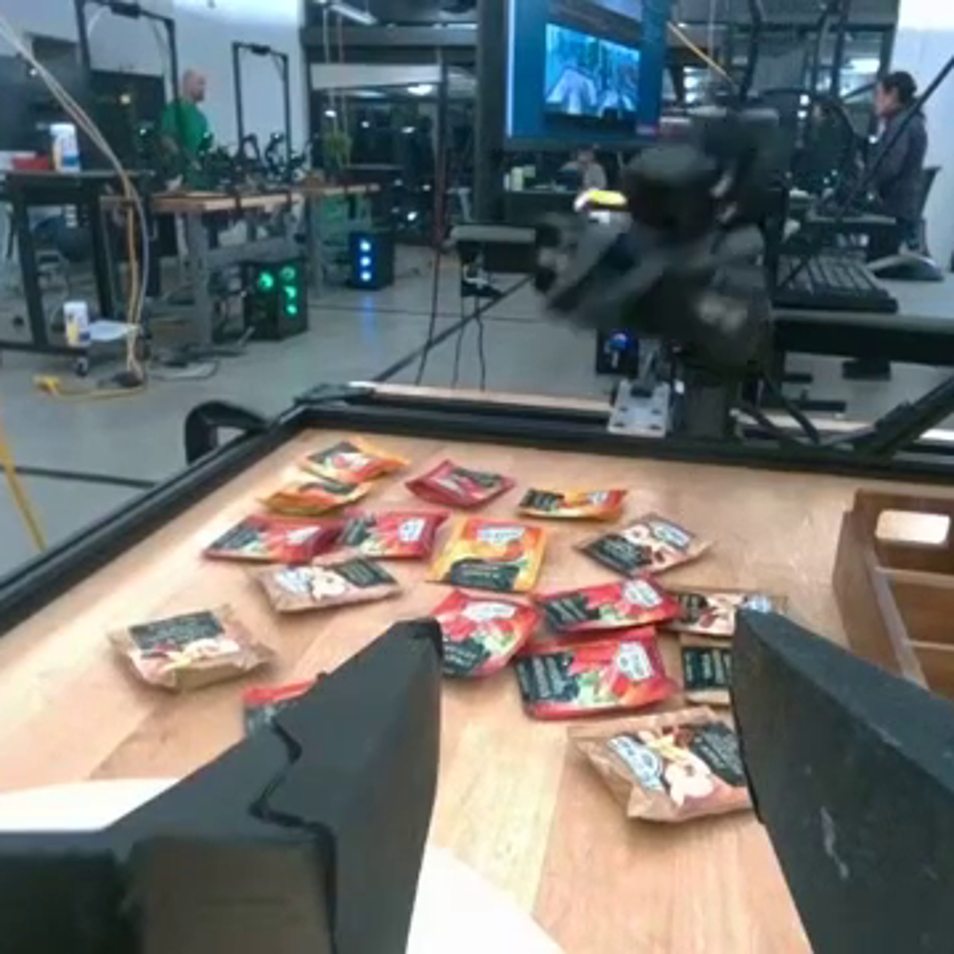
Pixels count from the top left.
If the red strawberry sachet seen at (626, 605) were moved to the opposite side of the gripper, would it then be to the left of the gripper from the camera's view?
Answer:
yes
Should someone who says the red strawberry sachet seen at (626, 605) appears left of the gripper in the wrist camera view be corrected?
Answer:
yes
